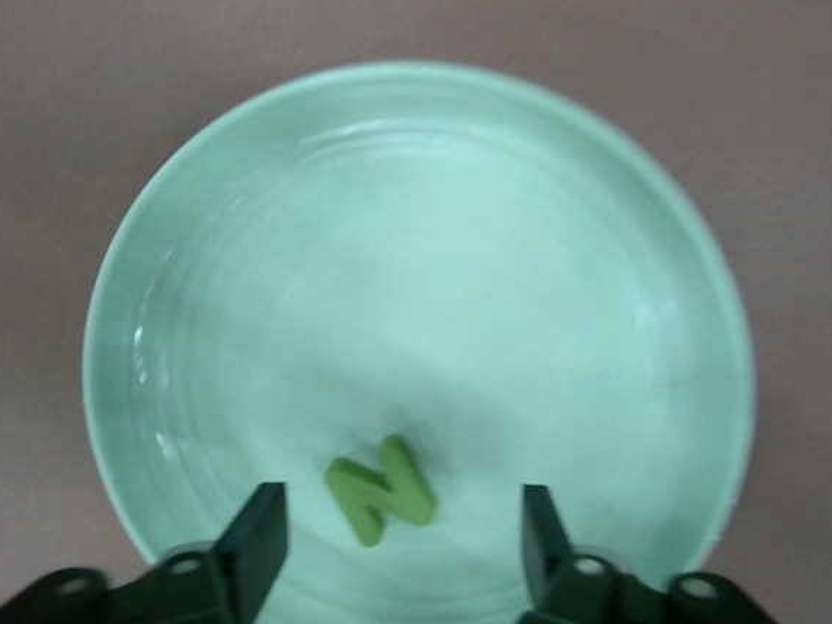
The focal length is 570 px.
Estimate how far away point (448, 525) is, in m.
0.19
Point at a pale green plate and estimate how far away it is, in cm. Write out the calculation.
Location: (406, 181)
Endpoints: (83, 360), (751, 360)
Size in the image = 751 - 83 = 668 px
True size ≈ 19.4 cm
Depth = focal length * true size / size in the image = 570 * 19.4 / 668 = 16.6 cm
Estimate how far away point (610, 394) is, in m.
0.18
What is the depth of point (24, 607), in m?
0.10
